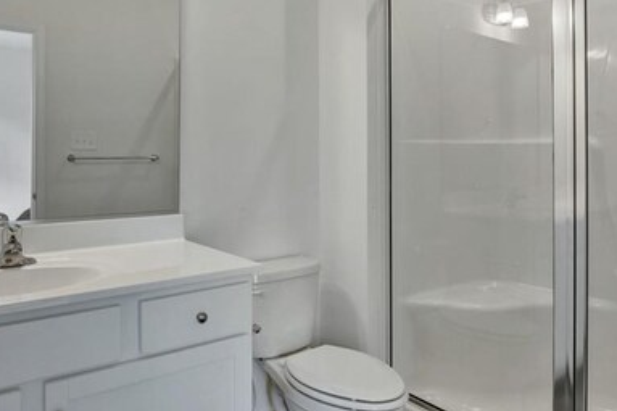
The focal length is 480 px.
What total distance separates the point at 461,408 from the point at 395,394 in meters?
0.65

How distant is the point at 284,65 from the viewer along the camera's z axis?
2.03 metres

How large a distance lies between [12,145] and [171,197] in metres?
0.55

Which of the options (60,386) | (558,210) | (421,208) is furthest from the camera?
(421,208)

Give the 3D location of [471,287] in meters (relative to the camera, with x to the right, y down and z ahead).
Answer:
(0.67, 0.33, 2.12)

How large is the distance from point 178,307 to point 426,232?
48.4 inches

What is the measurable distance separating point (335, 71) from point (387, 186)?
0.55 m

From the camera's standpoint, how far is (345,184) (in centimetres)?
212

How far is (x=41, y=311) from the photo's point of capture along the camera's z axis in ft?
3.33

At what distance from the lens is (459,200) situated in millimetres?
2078

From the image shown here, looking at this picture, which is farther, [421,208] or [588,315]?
[421,208]

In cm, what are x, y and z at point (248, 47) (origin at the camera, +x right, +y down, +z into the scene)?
(-25, -65, 191)

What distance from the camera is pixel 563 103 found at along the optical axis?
1.69 m

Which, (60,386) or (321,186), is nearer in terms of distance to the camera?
(60,386)

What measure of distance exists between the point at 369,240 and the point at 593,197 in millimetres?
807

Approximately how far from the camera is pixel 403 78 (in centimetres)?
208

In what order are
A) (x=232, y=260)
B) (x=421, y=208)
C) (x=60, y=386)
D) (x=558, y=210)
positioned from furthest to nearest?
(x=421, y=208) → (x=558, y=210) → (x=232, y=260) → (x=60, y=386)

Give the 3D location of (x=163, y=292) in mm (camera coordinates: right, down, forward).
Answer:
(-362, 213, 1187)

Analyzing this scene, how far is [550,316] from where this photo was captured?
183 centimetres

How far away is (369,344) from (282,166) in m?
0.83

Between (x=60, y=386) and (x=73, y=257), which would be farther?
(x=73, y=257)

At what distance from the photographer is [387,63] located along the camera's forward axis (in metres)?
2.08

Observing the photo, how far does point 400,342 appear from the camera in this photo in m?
2.19
